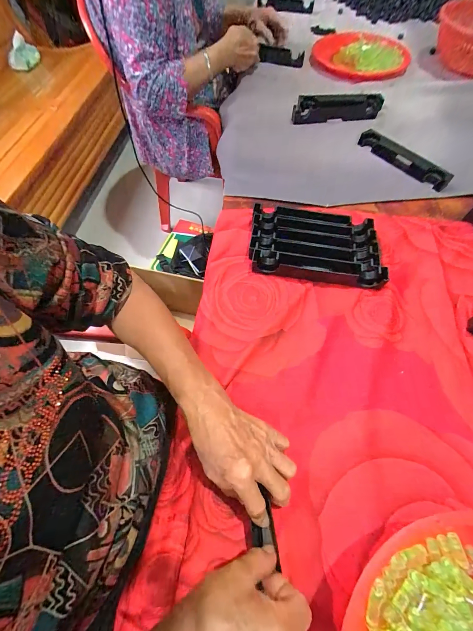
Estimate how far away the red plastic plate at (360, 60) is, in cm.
73.3
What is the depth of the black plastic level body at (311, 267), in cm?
40.2
